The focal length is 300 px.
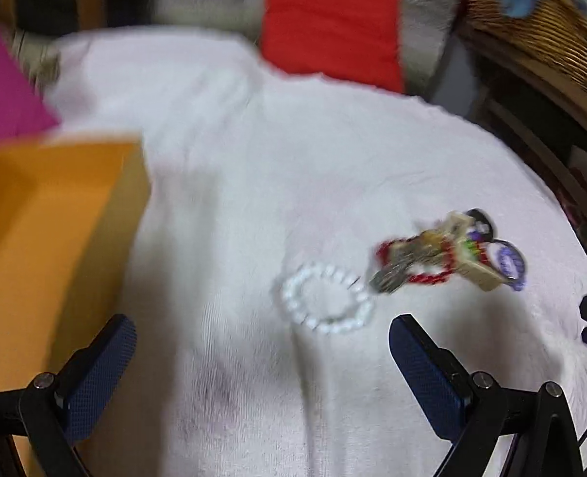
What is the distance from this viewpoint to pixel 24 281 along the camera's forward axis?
16.5cm

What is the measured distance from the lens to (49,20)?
18.18 inches

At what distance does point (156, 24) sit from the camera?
28.05 inches

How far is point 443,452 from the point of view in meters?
0.149

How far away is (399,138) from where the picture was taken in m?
0.425

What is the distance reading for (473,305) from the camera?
234 mm

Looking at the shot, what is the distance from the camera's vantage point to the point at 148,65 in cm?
41.4

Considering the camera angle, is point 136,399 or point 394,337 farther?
point 136,399

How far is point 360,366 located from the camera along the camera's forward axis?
0.614ft

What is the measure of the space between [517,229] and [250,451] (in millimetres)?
417

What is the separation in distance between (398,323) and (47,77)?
0.627 m

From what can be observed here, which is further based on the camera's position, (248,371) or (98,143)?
(98,143)

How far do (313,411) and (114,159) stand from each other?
25.0 cm

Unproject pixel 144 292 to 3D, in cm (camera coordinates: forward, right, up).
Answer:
(19.4, -10.6, -4.0)

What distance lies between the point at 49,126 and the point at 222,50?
0.344 meters

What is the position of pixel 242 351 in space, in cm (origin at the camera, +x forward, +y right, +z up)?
(18.2, -3.2, -7.4)

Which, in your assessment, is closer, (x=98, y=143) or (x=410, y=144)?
(x=98, y=143)
